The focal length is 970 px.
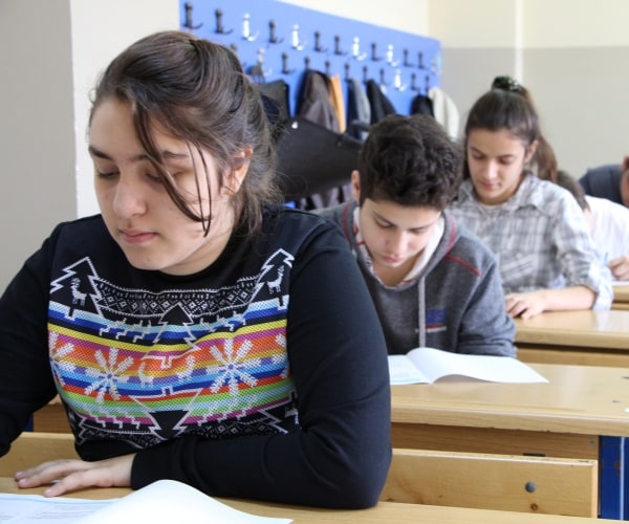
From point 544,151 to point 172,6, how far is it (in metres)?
1.33

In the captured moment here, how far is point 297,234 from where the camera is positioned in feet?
4.23

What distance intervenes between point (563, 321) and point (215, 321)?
5.06 ft

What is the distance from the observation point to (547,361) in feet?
7.96

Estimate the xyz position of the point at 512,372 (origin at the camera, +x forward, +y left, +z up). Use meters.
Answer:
(1.89, -0.39, -0.22)

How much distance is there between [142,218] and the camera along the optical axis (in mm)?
1135

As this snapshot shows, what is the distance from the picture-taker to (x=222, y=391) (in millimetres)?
1238

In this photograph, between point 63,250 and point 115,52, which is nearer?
point 63,250

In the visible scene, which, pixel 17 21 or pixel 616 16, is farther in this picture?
pixel 616 16

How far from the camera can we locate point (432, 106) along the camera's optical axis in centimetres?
556

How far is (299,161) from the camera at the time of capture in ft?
11.6

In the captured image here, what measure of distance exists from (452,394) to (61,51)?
1477mm

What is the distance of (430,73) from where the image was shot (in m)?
5.74

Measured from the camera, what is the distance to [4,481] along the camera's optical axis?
1.24 meters

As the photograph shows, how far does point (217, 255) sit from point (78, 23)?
149 centimetres

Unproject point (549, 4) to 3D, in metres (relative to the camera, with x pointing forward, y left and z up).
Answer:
(5.94, -1.45, 1.58)

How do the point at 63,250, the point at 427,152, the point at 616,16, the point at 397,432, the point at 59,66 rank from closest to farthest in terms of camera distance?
the point at 63,250 < the point at 397,432 < the point at 427,152 < the point at 59,66 < the point at 616,16

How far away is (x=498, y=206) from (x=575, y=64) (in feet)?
10.3

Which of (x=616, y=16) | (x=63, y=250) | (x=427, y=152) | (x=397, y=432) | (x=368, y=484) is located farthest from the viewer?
(x=616, y=16)

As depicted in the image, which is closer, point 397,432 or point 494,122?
point 397,432

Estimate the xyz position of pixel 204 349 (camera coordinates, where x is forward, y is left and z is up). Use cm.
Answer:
(124, 14, -11)

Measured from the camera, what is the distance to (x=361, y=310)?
47.6 inches

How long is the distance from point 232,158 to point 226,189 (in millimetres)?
40
